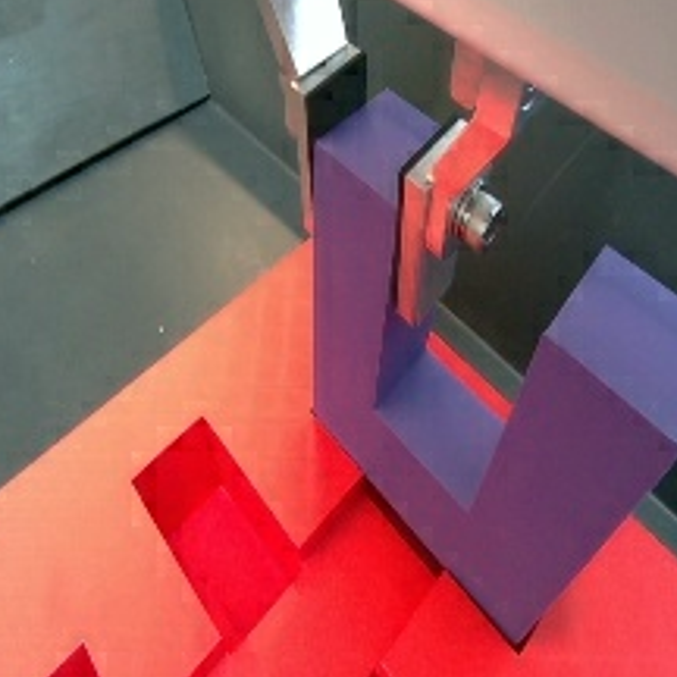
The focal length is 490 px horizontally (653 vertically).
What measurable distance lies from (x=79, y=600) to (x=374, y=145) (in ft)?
0.495

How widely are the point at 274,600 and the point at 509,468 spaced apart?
0.127m

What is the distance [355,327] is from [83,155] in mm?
319

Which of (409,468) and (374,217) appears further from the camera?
(409,468)

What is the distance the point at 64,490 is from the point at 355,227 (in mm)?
141

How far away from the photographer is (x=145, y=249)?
337 mm

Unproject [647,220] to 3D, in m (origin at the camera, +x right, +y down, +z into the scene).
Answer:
(0.142, -0.041, 0.221)

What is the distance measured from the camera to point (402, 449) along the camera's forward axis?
16.8 cm

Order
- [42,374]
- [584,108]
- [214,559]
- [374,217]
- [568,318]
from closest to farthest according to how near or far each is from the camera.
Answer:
[584,108]
[568,318]
[374,217]
[214,559]
[42,374]

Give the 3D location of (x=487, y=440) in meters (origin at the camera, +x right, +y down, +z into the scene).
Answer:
(0.052, 0.027, 0.169)

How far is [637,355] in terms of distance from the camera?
0.100 meters

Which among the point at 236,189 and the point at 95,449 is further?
the point at 236,189

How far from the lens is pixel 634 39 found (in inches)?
2.43

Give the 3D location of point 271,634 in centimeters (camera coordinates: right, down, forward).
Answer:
(-2.4, 7.9, 17.2)

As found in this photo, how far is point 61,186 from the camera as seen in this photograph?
14.68 inches

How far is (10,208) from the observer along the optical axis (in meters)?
0.359

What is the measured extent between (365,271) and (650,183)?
0.159 metres

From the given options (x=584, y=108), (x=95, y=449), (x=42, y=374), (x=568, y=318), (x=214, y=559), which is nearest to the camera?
(x=584, y=108)

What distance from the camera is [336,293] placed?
15.4 centimetres

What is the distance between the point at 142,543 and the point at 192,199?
232mm

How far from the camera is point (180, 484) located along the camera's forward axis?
21.5 cm

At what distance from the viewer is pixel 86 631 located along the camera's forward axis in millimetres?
164

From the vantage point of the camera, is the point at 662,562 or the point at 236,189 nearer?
the point at 662,562
